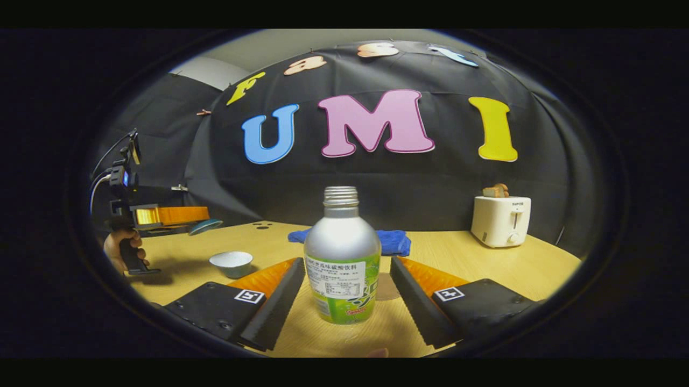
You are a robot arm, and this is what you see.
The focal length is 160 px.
Estimate the camera's range to the round coaster at (x=385, y=286). Give it in cm.
24.4 cm

Estimate the camera's range to point (x=406, y=180). Give it in cm.
50.2 cm

Estimate the camera's range to point (x=451, y=167). Give it in cm.
44.7 cm

Estimate the camera's range to the blue towel at (x=395, y=241). Give it in cm.
41.6 cm

Estimate the camera's range to point (x=320, y=118). Give it in cm.
48.8 cm

Estimate the camera's range to point (x=408, y=141). Give it in cm.
45.5 cm

Please tell me whether point (x=413, y=192) or point (x=316, y=289) is farther from the camera.
point (x=413, y=192)

